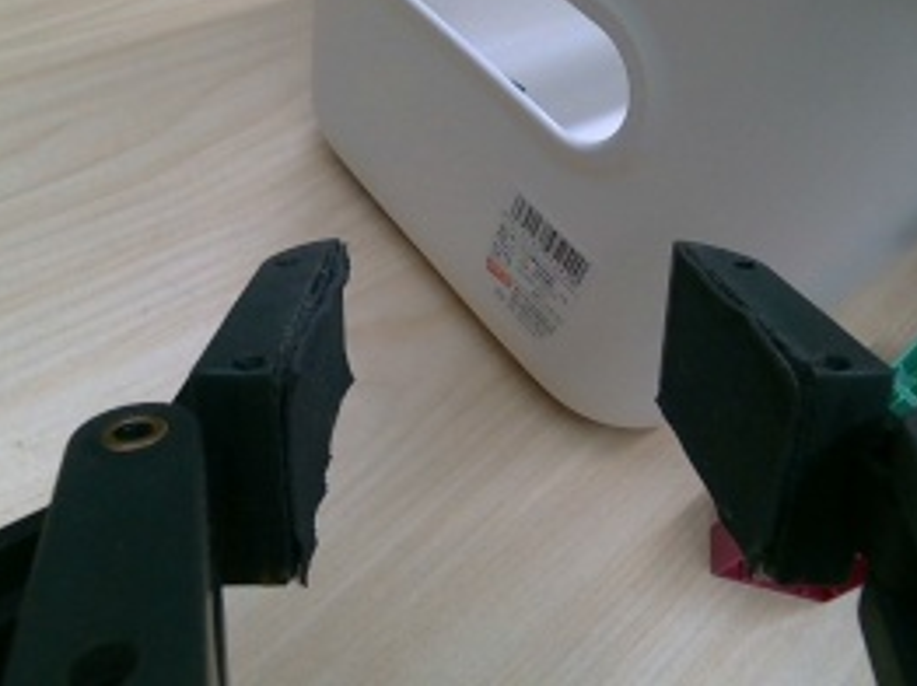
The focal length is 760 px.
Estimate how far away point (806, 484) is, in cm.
7.5
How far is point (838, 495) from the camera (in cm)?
7.6
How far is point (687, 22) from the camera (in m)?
0.122
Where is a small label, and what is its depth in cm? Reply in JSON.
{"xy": [533, 264], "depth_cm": 18.2}
